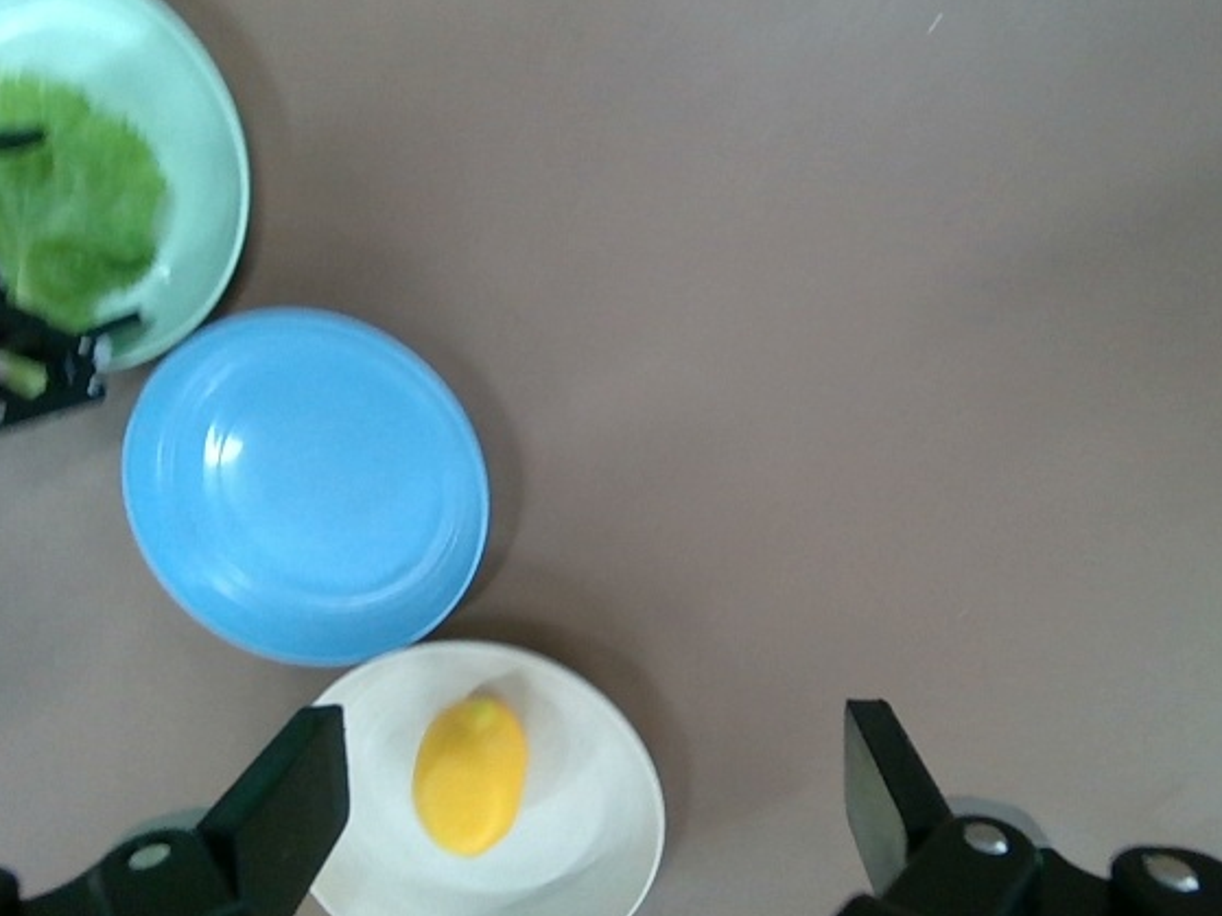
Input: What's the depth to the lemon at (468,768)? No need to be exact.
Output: about 44 cm
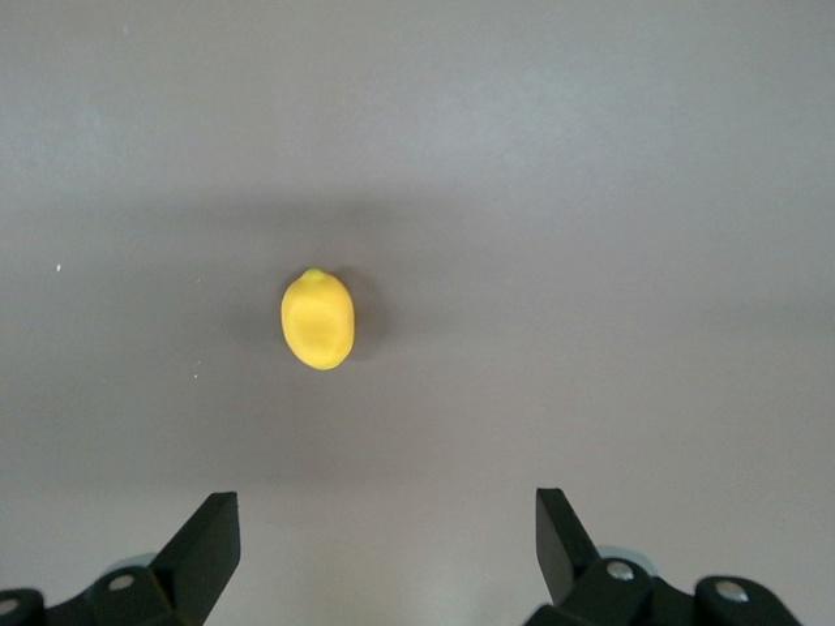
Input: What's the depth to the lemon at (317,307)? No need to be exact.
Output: about 43 cm
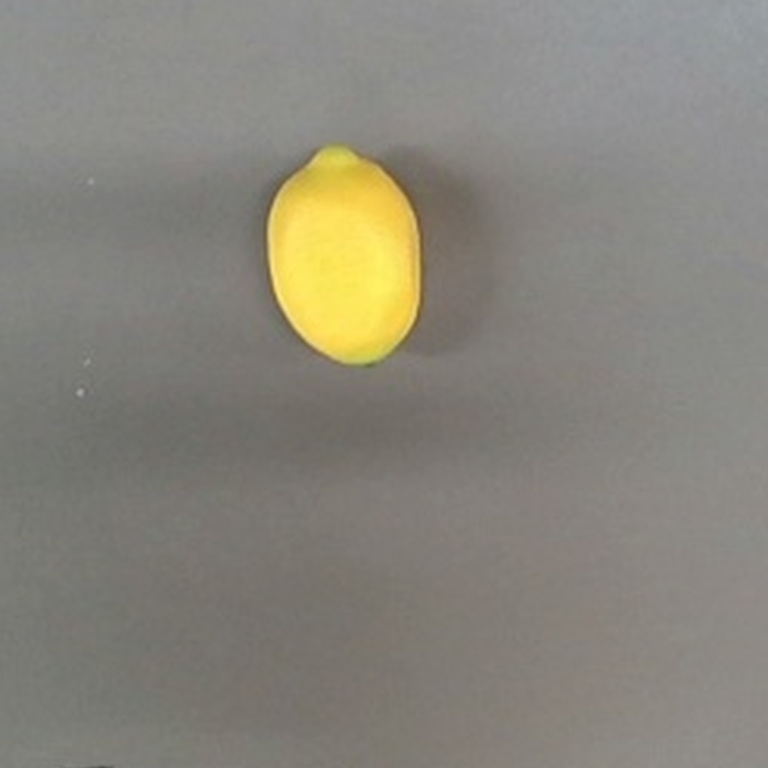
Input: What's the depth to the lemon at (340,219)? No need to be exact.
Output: about 48 cm
